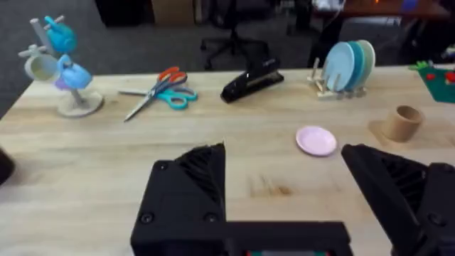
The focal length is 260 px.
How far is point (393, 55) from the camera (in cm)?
244.7
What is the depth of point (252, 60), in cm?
242.3
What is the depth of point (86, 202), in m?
0.44
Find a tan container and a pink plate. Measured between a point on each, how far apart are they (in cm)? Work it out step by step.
Tan container: at (402, 122), depth: about 50.7 cm
Pink plate: at (316, 139), depth: about 53.7 cm
Gap across the image: about 16.3 cm
Depth gap = 53.7 - 50.7 = 3.0 cm
Straight-line distance = sqrt(gap across the image^2 + depth gap^2) = sqrt(16.3^2 + 3.0^2) = 16.6 cm
